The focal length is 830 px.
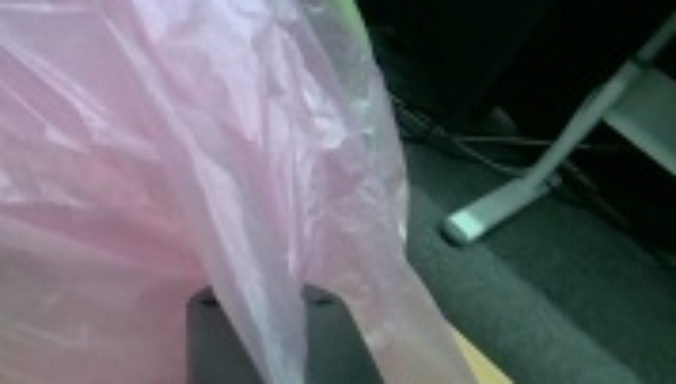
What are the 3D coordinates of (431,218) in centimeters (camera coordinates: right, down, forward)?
(18.6, 6.0, 180.4)

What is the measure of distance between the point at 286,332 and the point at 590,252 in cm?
199.6

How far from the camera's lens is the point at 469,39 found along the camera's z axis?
6.034ft

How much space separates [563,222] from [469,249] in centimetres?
36.3

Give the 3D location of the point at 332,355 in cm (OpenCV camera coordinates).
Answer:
(-0.1, 1.8, 9.2)

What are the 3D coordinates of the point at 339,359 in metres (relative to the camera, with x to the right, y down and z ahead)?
(0.000, 0.018, 0.091)

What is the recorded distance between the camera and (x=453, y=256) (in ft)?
5.713

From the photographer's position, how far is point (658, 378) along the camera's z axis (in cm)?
177.3

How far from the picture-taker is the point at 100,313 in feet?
0.380

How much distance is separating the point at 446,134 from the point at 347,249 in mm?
1920

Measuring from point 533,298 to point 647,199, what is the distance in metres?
0.504

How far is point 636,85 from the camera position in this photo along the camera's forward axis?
6.175ft

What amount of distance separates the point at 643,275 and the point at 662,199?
0.186 meters

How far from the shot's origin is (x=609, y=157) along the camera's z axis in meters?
2.096

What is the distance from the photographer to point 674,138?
1877mm

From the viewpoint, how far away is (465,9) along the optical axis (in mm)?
1854

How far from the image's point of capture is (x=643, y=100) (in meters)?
1.885
